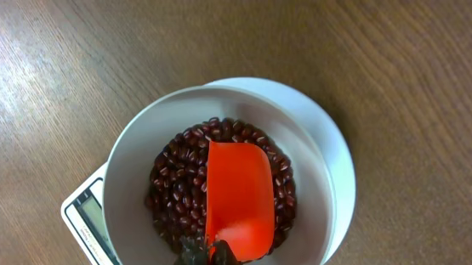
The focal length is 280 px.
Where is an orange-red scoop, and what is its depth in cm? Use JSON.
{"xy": [241, 190], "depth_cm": 10.8}
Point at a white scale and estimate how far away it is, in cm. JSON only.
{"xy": [82, 205], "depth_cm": 23.3}
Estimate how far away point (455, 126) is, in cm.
18.7
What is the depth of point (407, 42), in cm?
19.1
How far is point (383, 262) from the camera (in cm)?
20.0
